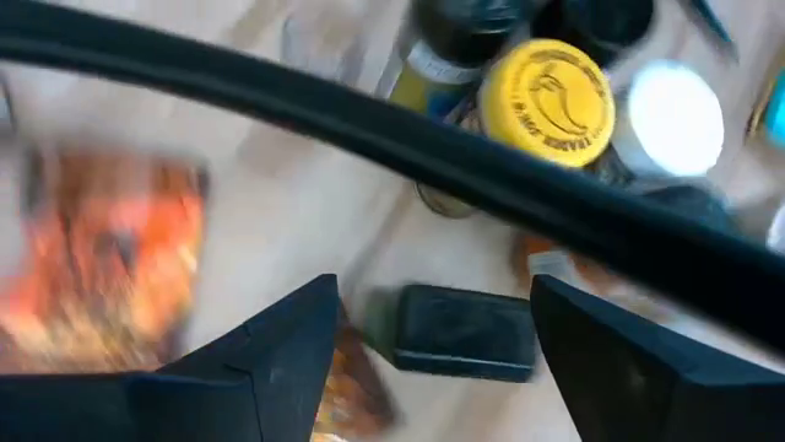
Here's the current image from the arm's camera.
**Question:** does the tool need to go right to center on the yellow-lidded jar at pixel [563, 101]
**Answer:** Yes.

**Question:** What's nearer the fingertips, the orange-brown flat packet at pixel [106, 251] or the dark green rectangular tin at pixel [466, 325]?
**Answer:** Nearer: the dark green rectangular tin

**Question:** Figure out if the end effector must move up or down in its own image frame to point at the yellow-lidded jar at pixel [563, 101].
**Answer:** Should be up.

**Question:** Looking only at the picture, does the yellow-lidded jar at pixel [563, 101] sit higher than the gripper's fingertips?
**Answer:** Yes.

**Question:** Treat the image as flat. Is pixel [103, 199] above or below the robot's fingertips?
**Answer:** In the image, pixel [103, 199] is above the robot's fingertips.

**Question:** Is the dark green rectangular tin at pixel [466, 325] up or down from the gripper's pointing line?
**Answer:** Move the gripper down.

